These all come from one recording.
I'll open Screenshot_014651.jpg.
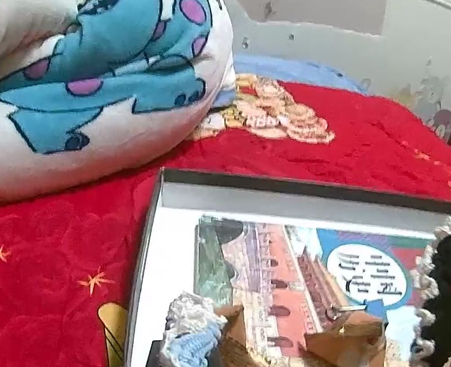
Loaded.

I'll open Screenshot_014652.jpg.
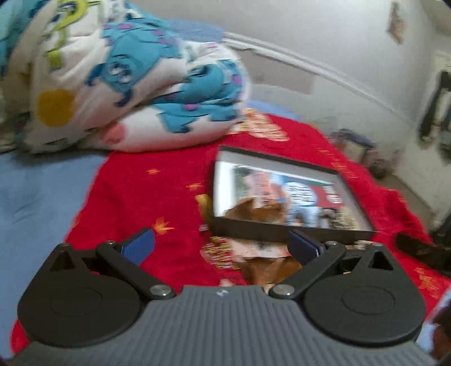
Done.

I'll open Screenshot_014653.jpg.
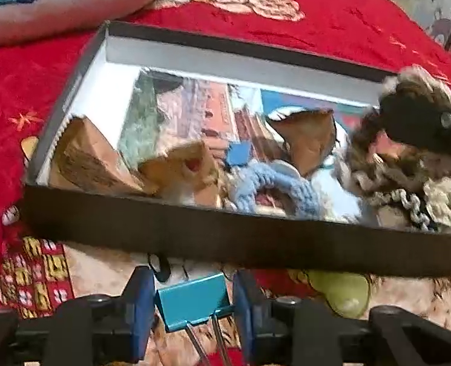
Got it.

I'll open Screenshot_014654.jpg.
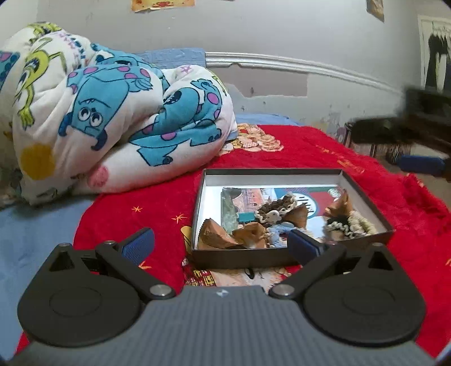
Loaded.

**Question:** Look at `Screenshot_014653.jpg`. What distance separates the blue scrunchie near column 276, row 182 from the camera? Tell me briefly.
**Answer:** About 11.4 inches.

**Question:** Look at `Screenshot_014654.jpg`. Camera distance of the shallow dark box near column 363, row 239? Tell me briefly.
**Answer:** Around 9.9 inches.

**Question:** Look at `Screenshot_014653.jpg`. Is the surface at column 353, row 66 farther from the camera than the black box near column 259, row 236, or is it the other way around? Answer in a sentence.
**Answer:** The surface at column 353, row 66 is further.

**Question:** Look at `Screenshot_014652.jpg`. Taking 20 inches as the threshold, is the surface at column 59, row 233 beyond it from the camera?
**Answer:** no

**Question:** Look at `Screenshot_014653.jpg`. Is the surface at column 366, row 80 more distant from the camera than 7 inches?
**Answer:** yes

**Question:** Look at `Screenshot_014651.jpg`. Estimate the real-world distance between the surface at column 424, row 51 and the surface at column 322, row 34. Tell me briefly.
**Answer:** Straight line: 18.2 inches.

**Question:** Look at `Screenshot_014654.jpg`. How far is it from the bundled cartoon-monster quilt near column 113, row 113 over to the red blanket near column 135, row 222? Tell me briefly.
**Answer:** About 9.1 inches.

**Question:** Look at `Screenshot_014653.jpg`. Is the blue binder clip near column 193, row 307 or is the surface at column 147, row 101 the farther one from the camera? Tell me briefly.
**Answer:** the surface at column 147, row 101

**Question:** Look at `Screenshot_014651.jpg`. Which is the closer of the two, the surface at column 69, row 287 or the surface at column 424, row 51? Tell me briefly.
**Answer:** The surface at column 69, row 287, I think.

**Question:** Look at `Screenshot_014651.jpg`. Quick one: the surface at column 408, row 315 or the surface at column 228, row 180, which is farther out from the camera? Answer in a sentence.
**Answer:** The surface at column 228, row 180 is further away.

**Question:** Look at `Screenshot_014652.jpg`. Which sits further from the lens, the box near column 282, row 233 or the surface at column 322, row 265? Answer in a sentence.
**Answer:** I'd go with the box near column 282, row 233.

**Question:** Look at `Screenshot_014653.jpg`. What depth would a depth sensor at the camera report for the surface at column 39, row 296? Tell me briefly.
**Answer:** Looks like 8.2 inches.

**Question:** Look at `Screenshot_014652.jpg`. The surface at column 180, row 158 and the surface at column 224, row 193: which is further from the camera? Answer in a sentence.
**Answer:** The surface at column 180, row 158 is more distant.

